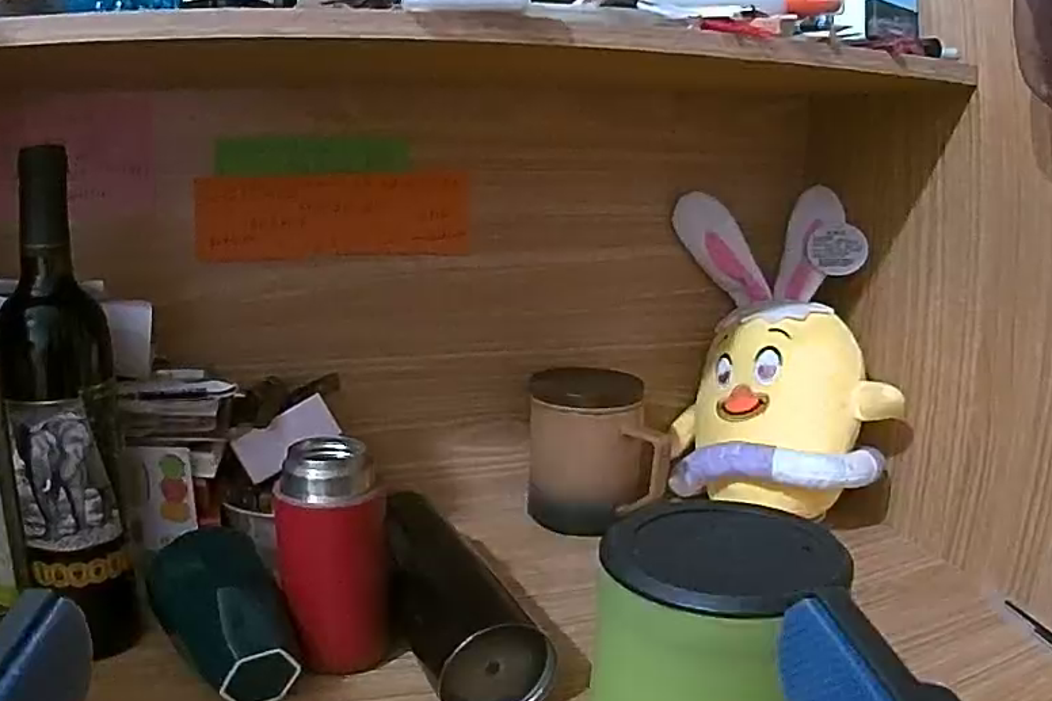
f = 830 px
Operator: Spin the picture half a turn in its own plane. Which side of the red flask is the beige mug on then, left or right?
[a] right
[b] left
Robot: [b]
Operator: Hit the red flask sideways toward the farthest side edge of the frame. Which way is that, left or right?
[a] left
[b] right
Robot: [b]
